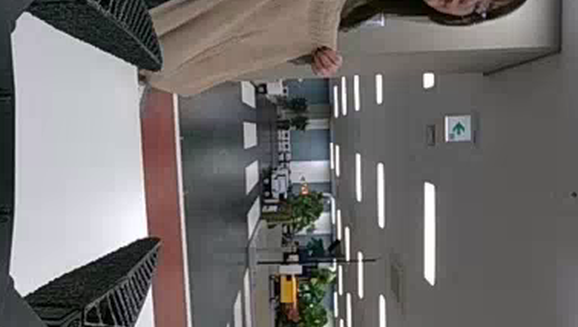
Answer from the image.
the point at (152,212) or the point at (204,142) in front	the point at (152,212)
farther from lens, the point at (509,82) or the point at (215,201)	the point at (215,201)
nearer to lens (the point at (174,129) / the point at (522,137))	the point at (522,137)
